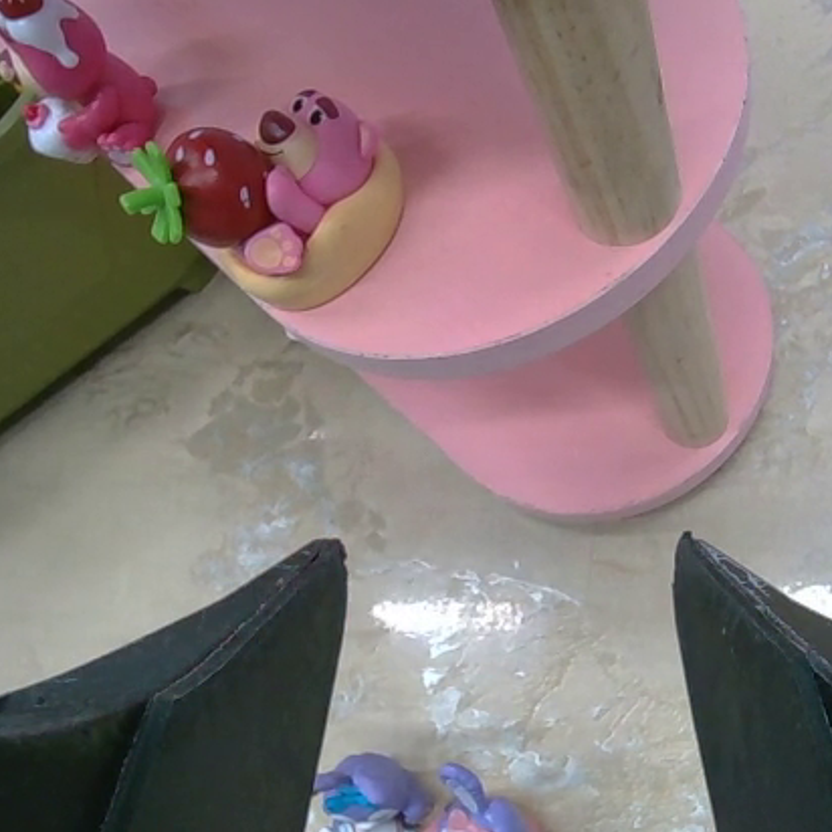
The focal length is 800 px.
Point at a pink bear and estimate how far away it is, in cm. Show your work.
Location: (55, 55)
Endpoints: (39, 93), (102, 33)
Size in the image = √((102 − 39)² + (93 − 33)²) = 87 px
True size ≈ 2.9 cm
Distance = focal length × true size / size in the image = 800 × 2.9 / 87 = 26.7 cm
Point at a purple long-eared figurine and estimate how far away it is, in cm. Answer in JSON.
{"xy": [372, 800], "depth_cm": 32.1}
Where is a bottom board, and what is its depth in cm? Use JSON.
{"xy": [562, 433], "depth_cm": 38.5}
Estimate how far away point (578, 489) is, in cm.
37.3
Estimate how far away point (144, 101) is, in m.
0.291
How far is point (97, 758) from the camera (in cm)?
6.2
